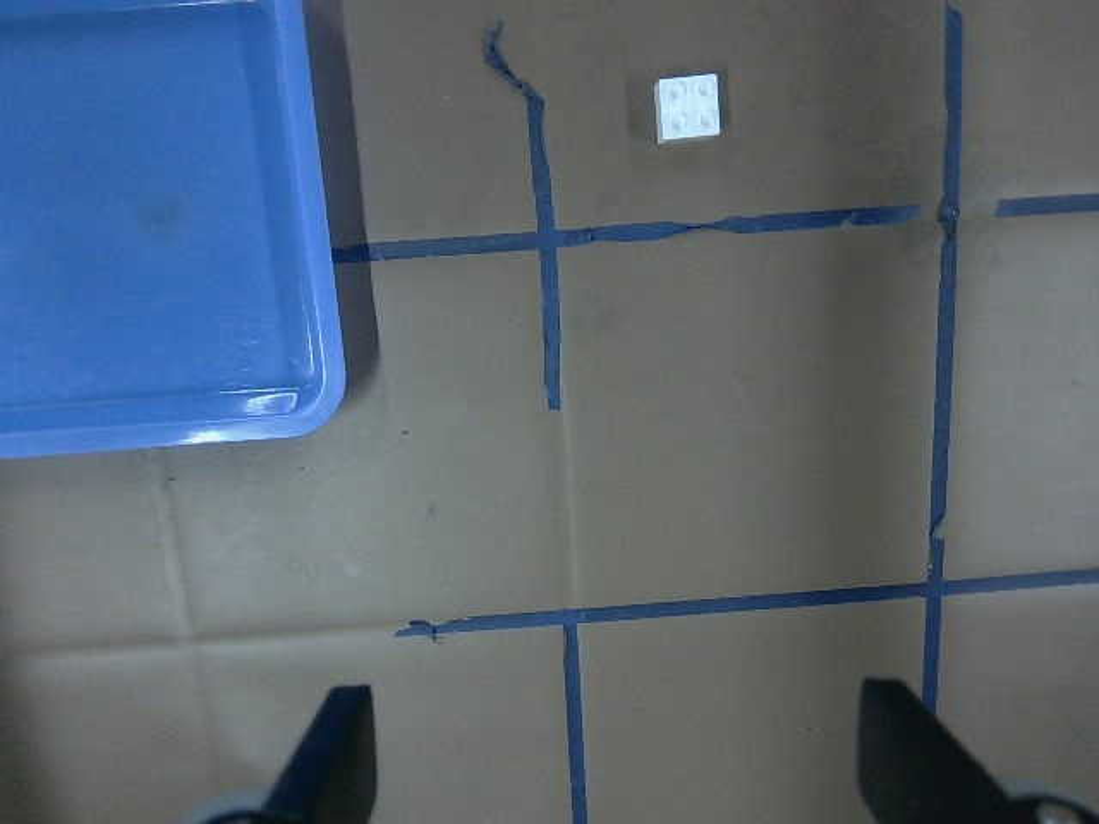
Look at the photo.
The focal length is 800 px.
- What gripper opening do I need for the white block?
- 3.4 cm
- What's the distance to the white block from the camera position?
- 43.3 cm
